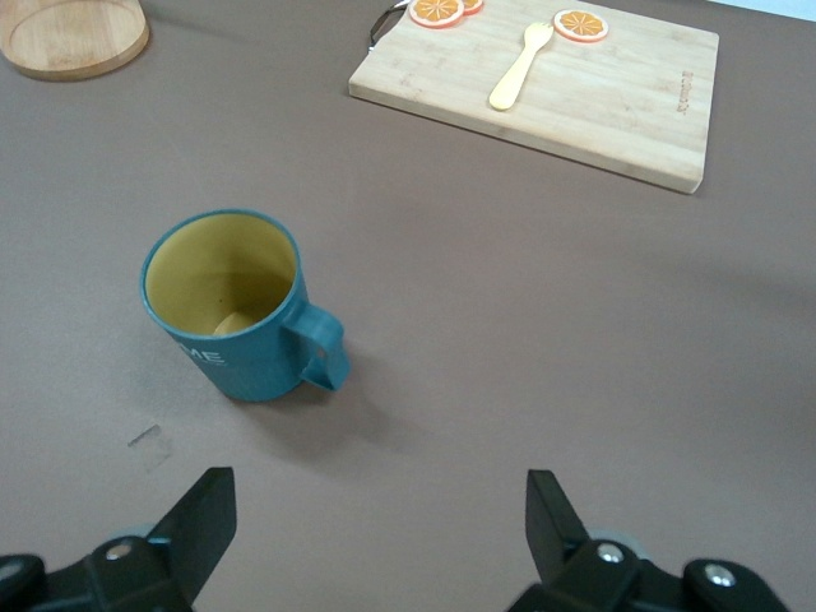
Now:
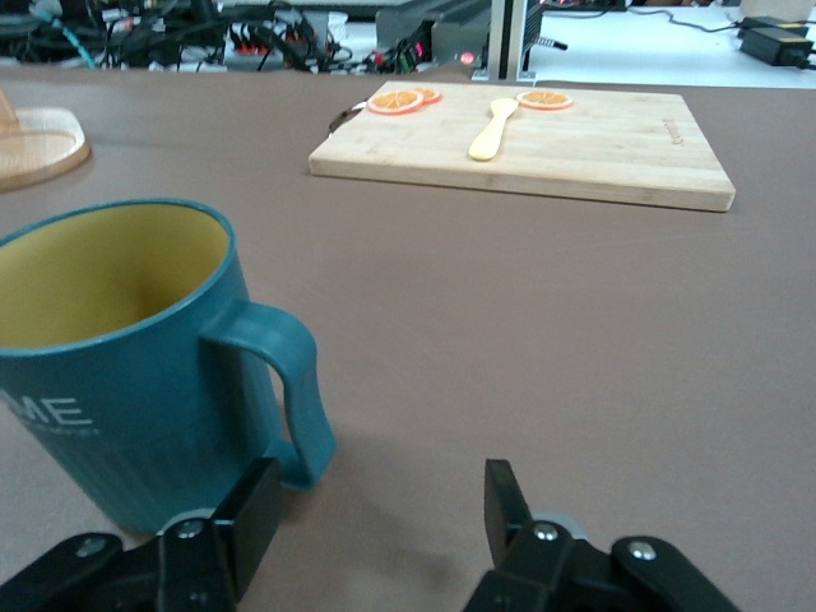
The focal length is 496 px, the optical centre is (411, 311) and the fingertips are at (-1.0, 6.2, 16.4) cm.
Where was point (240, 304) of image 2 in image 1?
[302, 303]
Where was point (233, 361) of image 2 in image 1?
[296, 337]
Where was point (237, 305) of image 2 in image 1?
[301, 304]
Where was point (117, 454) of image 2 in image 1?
[232, 370]
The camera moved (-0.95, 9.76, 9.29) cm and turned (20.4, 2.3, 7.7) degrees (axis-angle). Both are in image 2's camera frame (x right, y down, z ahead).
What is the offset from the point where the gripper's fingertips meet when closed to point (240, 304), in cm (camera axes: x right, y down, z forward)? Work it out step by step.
Same point in image 1: (302, 303)
Lens distortion: small
Without the rotation = (302, 303) rotated by (-20.4, -2.3, -7.7) degrees = (285, 505)
Disparity in y = 505 − 304 = 201 px
Pixels from centre = 505 − 311 = 194 px
Depth = (focal length × move down − pixels from centre × move ahead) / disparity = (496 × 9.76 − 194 × 9.29) / 201 = (4840.96 − 1802.26) / 201 = 3038.7 / 201 = 15.1 cm
Right of the camera = (x − centre x) × depth / focal length = (240 − 411) × 15.1 / 496 = -5.2 cm
Down from the camera = (y − centre y) × depth / focal length = (304 − 311) × 15.1 / 496 = -0.2 cm
From the fingertips = (right, down, depth) − fingertips = (-5.2, -0.2, 15.1) − (-1.0, 6.2, 16.4) = (-4.2, -6.4, -1.3) cm
Between the fingers? no
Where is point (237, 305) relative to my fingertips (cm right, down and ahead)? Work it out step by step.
Same point in image 1: (301, 304)
Lens distortion: small
Without the rotation = (301, 304) rotated by (-20.4, -2.3, -7.7) degrees = (284, 506)
Disparity in y = 506 − 305 = 201 px
Pixels from centre = 506 − 311 = 195 px
Depth = (focal length × move down − pixels from centre × move ahead) / disparity = (496 × 9.76 − 195 × 9.29) / 201 = (4840.96 − 1811.55) / 201 = 3029.41 / 201 = 15.1 cm
Right of the camera = (x − centre x) × depth / focal length = (237 − 411) × 15.1 / 496 = -5.3 cm
Down from the camera = (y − centre y) × depth / focal length = (305 − 311) × 15.1 / 496 = -0.2 cm
From the fingertips = (right, down, depth) − fingertips = (-5.3, -0.2, 15.1) − (-1.0, 6.2, 16.4) = (-4.3, -6.4, -1.3) cm
Between the fingers? no
